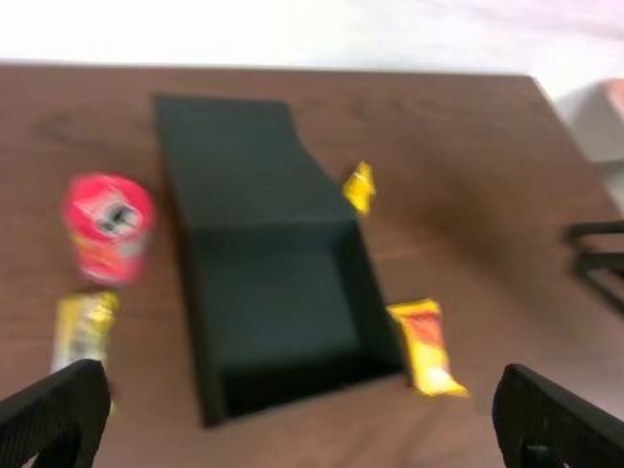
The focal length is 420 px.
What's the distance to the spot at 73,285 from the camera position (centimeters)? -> 41.3
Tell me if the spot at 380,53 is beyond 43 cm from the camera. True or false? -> true
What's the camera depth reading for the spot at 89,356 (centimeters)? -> 37.4
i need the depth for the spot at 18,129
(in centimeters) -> 46.0
